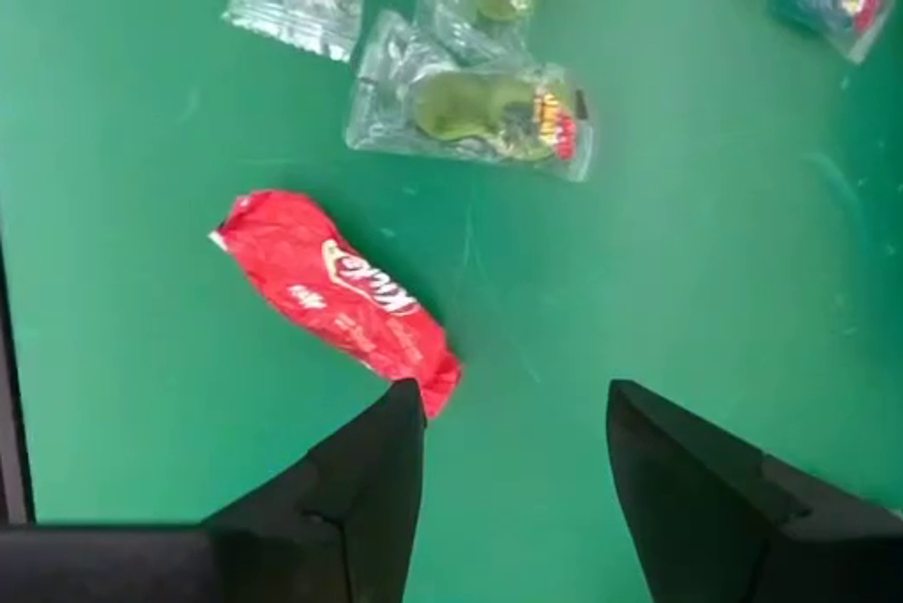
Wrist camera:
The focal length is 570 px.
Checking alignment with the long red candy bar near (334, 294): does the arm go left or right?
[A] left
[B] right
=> A
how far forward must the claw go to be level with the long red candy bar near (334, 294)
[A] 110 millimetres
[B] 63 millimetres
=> B
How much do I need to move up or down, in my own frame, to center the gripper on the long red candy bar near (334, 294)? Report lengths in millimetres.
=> up: 3 millimetres
